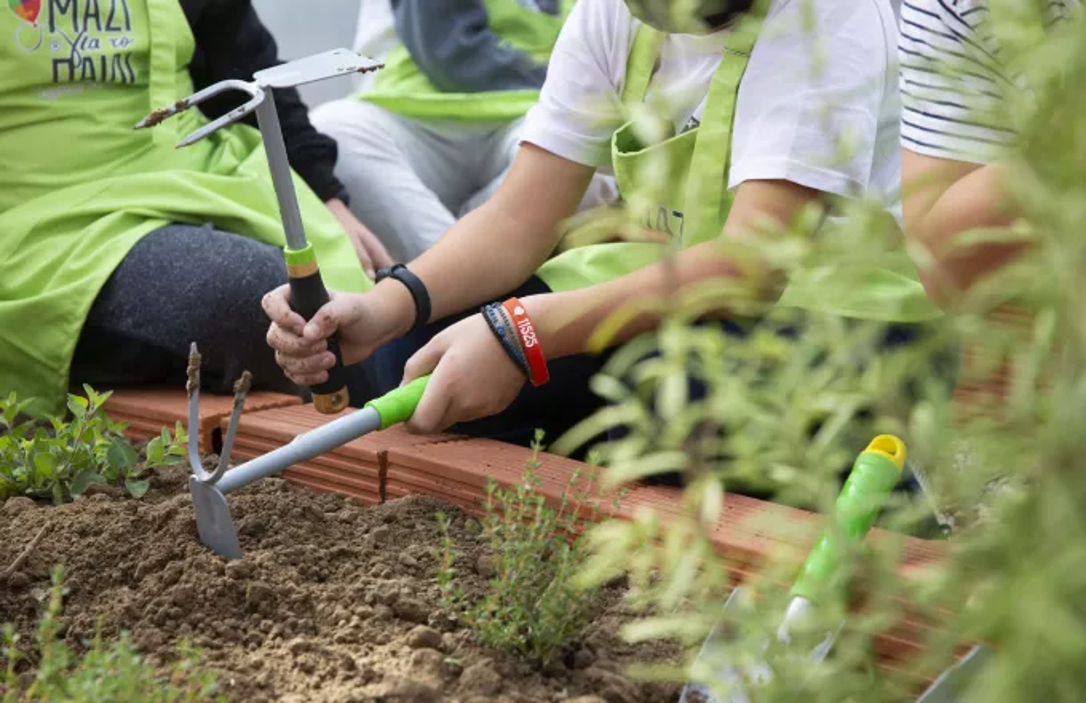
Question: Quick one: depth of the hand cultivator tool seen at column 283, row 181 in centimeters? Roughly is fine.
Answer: 174

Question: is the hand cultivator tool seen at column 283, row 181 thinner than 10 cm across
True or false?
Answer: False.

